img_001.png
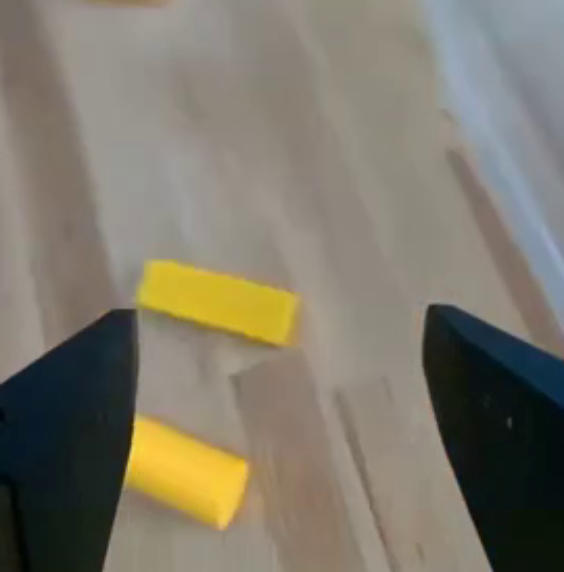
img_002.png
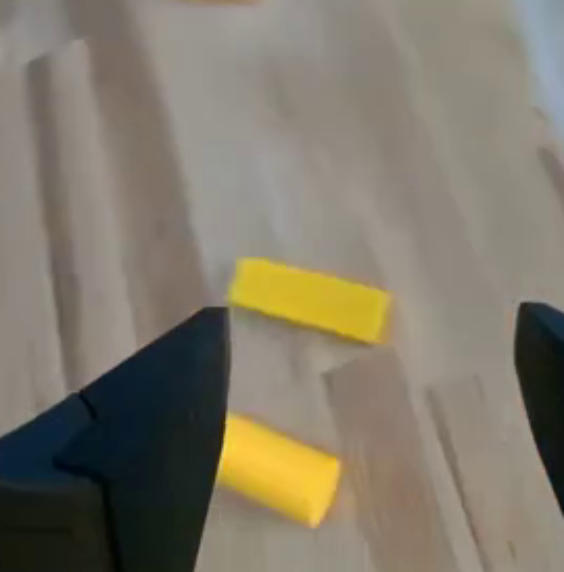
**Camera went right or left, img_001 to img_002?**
Left

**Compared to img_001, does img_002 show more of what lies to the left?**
Yes

